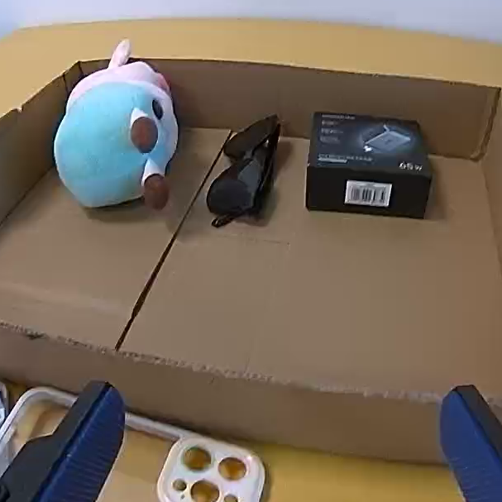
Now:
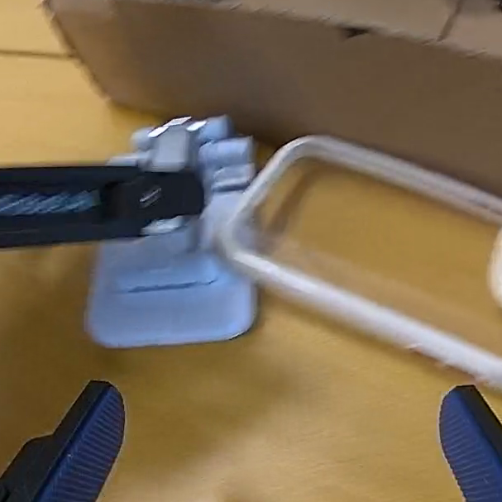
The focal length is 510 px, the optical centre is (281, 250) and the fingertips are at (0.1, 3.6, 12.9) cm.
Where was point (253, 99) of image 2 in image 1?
[2, 359]
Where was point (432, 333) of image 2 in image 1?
out of view
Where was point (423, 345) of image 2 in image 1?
out of view
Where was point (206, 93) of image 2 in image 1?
out of view
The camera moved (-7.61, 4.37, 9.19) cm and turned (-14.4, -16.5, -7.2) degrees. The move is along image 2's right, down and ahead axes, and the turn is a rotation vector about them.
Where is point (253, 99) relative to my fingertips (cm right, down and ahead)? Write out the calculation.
Match in image 1: (2, 359)
Lens distortion: too large to triangulate
Depth by eye ≈ 21.6 cm
Right of the camera ≈ -1.2 cm
Down from the camera ≈ -6.6 cm
Offset = (right, down, depth) − fingertips = (-1.2, -6.6, 21.6) − (0.1, 3.6, 12.9) = (-1.3, -10.2, 8.7) cm
Between the fingers? no
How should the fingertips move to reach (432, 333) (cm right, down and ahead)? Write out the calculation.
Match in image 1: out of view, so can't triangulate
Depth by eye ≈ 16.7 cm
Right of the camera ≈ 5.2 cm
Down from the camera ≈ 2.9 cm
Offset = (right, down, depth) − fingertips = (5.2, 2.9, 16.7) − (0.1, 3.6, 12.9) = (5.1, -0.7, 3.8) cm
Between the fingers? no
